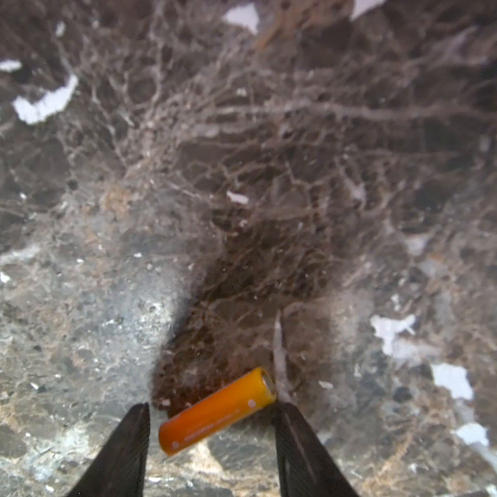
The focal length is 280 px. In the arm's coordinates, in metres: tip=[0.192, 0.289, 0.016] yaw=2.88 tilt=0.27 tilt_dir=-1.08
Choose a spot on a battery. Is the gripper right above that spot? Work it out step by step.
Battery: pixel (248, 394)
Where the gripper would land: (207, 416)
Offset right in the image: about 0.013 m
Offset up in the image: about 0.012 m
Image right, in the arm's axes = (cos(yaw), sin(yaw)) = (cos(2.88), sin(2.88)) = (-0.966, 0.259)
Image up, in the arm's axes = (-sin(yaw), cos(yaw)) = (-0.259, -0.966)
Move = offset right * image right + offset up * image up = 0.013 * (-0.966, 0.259) + 0.012 * (-0.259, -0.966) = (-0.016, -0.008) m
Target = tip + move = (0.192, 0.289) + (-0.016, -0.008) = (0.176, 0.281) m
Distance to move = sqrt((-0.016)^2 + (-0.008)^2) = 0.018 m
Lined up (within 0.02 m)? 0.018 < 0.02, so yes
